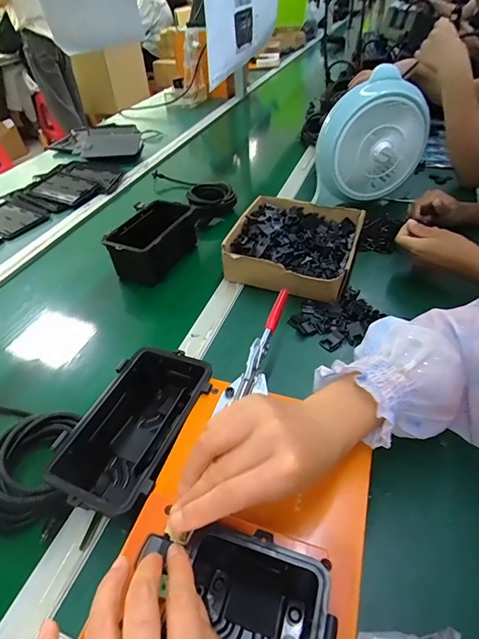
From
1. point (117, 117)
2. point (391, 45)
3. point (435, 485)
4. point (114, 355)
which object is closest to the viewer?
point (435, 485)

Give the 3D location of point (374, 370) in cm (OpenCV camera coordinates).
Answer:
(12.1, 4.6, 33.9)

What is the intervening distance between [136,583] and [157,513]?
0.251 feet

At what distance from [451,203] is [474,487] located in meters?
0.512

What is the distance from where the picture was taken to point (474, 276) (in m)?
0.566

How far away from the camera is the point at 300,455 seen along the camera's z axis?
0.249 metres

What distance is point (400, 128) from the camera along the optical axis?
0.718 meters

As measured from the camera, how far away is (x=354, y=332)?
21.68 inches

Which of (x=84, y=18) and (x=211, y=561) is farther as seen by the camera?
(x=84, y=18)

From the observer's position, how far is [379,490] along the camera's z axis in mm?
402

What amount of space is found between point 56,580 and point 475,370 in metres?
0.437

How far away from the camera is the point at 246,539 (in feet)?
0.887

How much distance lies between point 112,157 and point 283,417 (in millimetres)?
1050

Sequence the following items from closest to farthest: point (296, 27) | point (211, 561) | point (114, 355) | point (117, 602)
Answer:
point (117, 602), point (211, 561), point (114, 355), point (296, 27)

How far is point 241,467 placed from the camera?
250 mm

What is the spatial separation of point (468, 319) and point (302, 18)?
239.4cm

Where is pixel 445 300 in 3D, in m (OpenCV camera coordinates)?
(0.331, -0.030, 0.606)

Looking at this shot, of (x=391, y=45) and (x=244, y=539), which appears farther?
(x=391, y=45)

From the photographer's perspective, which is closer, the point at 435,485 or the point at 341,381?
the point at 341,381

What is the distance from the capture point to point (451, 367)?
339 millimetres

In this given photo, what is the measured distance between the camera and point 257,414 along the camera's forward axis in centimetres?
27.0

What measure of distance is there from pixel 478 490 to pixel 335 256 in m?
0.389

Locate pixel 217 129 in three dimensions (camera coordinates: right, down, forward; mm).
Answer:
(-95, -802, 1598)
